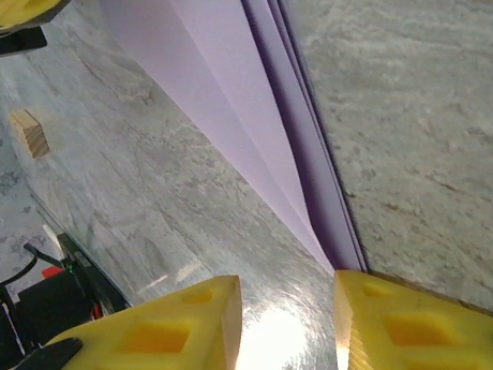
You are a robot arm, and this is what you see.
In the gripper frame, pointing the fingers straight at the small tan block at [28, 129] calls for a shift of 0.218 m left and 0.075 m down.
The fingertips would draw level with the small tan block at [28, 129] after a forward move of 0.255 m.
